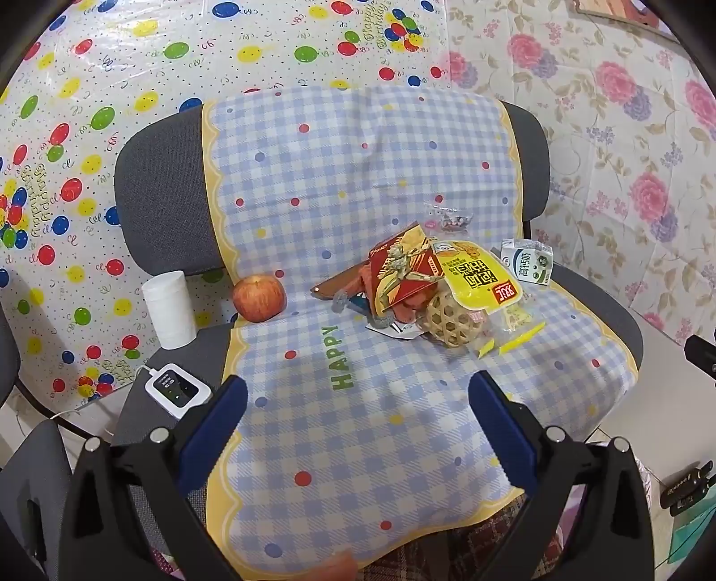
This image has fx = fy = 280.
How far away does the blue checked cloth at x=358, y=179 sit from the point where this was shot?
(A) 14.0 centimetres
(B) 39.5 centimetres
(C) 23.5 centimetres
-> (B) 39.5 centimetres
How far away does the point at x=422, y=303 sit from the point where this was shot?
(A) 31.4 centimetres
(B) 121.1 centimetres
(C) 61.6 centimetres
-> (A) 31.4 centimetres
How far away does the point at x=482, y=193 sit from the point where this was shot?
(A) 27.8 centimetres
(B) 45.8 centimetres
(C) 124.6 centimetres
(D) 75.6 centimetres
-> (B) 45.8 centimetres
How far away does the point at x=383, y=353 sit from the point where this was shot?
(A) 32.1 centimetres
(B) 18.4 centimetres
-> (A) 32.1 centimetres
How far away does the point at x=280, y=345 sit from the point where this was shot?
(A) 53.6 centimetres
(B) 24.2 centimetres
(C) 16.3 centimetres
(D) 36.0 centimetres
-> (D) 36.0 centimetres
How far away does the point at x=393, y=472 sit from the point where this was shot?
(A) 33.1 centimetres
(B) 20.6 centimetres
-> (B) 20.6 centimetres
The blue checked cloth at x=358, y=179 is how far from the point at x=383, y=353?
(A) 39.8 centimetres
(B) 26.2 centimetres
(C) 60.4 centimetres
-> (B) 26.2 centimetres
